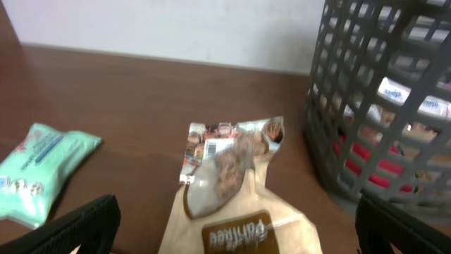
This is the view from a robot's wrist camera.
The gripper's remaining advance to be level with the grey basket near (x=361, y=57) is 5.7 inches.
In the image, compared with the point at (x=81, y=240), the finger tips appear higher.
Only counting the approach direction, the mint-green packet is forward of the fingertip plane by 5.2 inches.
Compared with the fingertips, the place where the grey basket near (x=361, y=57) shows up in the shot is higher.
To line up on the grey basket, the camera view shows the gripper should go up.
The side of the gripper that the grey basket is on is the right.
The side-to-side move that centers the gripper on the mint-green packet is 8.1 inches to the left.
